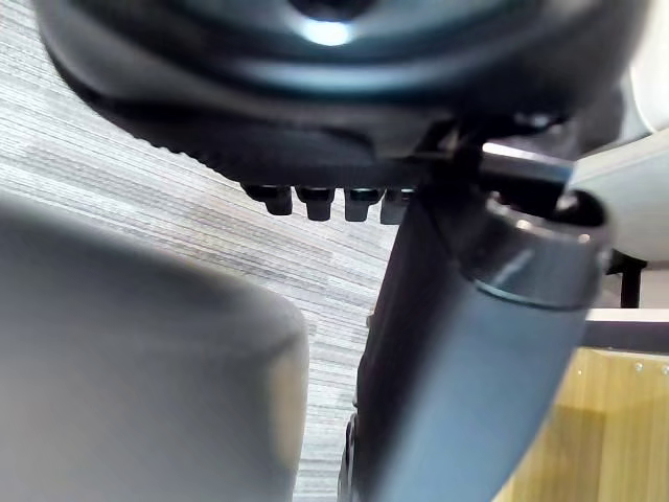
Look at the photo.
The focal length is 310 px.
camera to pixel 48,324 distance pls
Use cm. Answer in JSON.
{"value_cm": 16.5}
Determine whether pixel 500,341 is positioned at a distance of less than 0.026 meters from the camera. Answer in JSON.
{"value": false}
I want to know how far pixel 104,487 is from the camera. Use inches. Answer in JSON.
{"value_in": 5.5}
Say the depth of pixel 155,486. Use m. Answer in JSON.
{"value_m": 0.146}
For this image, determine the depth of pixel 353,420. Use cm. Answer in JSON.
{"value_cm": 7.5}
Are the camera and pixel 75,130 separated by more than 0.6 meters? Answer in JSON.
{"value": false}
